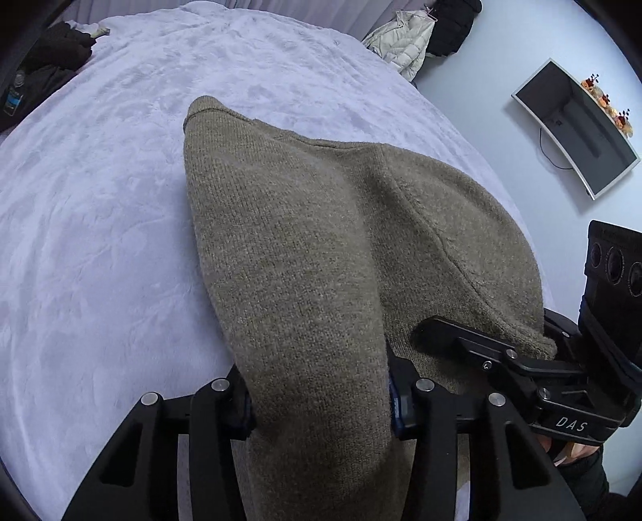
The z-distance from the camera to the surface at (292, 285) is 0.09 metres.
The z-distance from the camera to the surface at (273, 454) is 0.07 metres.
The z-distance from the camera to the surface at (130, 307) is 0.13 metres.
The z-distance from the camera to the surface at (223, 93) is 0.25 metres.
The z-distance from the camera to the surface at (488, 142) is 1.08 metres.
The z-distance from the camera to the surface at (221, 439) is 0.05 metres.
